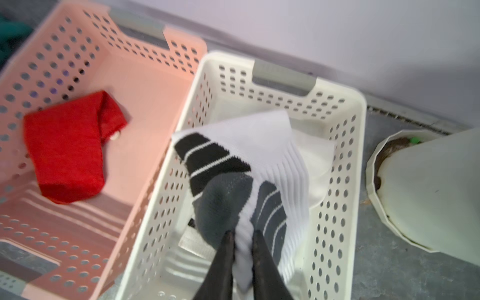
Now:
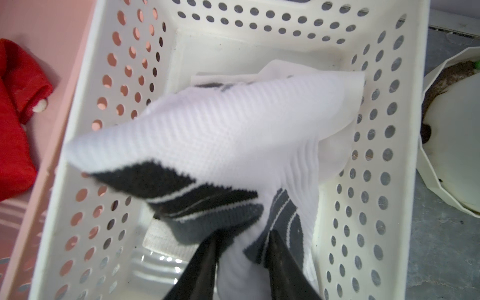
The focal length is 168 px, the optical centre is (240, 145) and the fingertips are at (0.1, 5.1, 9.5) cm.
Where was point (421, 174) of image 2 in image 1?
[376, 211]
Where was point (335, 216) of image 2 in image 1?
[317, 234]
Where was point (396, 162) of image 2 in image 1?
[349, 198]
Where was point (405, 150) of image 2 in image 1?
[353, 191]
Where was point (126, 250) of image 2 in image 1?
[165, 247]
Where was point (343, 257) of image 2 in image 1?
[321, 262]
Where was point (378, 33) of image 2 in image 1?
[343, 119]
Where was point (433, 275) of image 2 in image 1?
[388, 289]
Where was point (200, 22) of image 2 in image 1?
[235, 95]
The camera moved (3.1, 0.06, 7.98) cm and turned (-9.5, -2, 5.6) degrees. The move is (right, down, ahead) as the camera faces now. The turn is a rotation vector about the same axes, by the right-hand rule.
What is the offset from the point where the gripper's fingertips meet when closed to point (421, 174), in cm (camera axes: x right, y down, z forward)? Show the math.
In image 1: (376, 211)
Lens distortion: small
With the camera's turn undone = (376, 211) rotated by (9.5, 2, -5.6) degrees = (384, 169)
Disparity in x = 384 - 421 = -37 px
Pixels from centre = 384 - 240 = 144 px
Depth = (focal length * move right - pixels from centre * move ahead) / disparity = (168 * 3.1 - 144 * 7.98) / (-37) = (520.8 - 1149.12) / (-37) = -628.32 / (-37) = 17.0 cm
Right of the camera: about 18.2 cm
Down from the camera: about 2.7 cm
Offset = (right, down, depth) - fingertips = (18.2, 2.7, 17.0) - (0.1, 5.1, 9.5) = (18.1, -2.4, 7.5) cm
Between the fingers? no
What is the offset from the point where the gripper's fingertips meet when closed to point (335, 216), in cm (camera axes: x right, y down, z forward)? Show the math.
In image 1: (317, 234)
Lens distortion: small, but non-square pixels can throw off triangulation
Depth: about 15.7 cm
Right of the camera: about 8.9 cm
Down from the camera: about 6.2 cm
Offset = (right, down, depth) - fingertips = (8.9, 6.2, 15.7) - (0.1, 5.1, 9.5) = (8.8, 1.1, 6.2) cm
Between the fingers? no
